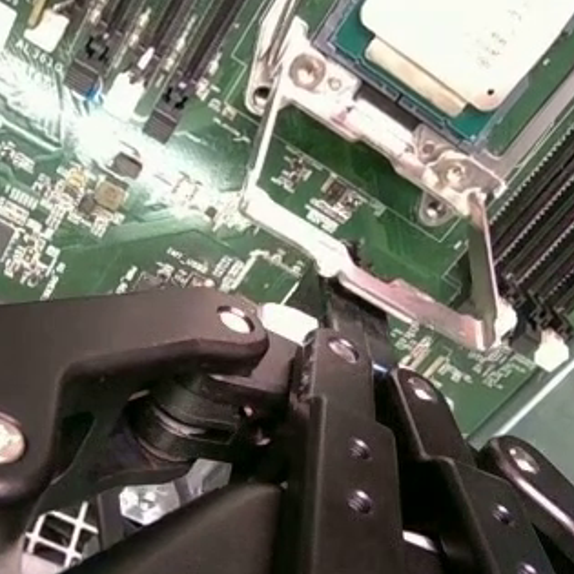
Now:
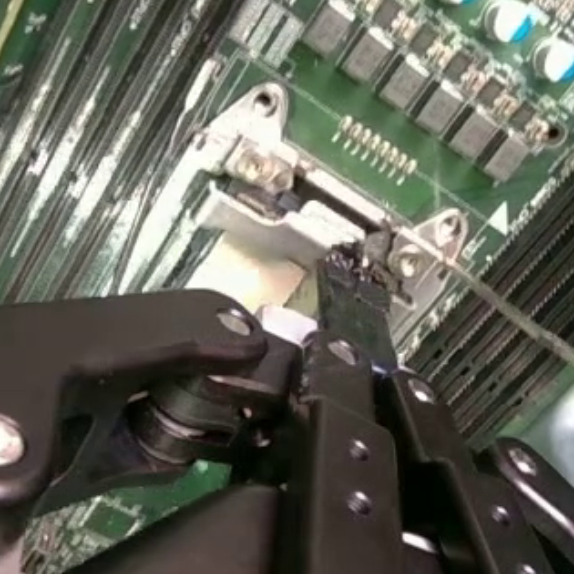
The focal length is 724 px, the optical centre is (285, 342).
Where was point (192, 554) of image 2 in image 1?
on the gripper
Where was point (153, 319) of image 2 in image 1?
on the gripper
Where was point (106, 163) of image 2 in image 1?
out of view
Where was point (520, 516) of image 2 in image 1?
on the gripper
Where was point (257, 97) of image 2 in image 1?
out of view
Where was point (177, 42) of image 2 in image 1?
out of view
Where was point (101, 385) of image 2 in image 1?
on the gripper
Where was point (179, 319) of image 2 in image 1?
on the gripper
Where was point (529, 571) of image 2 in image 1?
on the gripper
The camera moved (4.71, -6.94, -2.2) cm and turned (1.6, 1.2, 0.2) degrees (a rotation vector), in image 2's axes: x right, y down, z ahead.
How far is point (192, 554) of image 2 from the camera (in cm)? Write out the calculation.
Same point in image 1: it moves with the camera, so can't triangulate
Depth by eye: about 7.4 cm
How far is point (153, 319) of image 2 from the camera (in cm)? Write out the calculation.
Same point in image 1: it moves with the camera, so can't triangulate
Depth by eye: about 10.4 cm
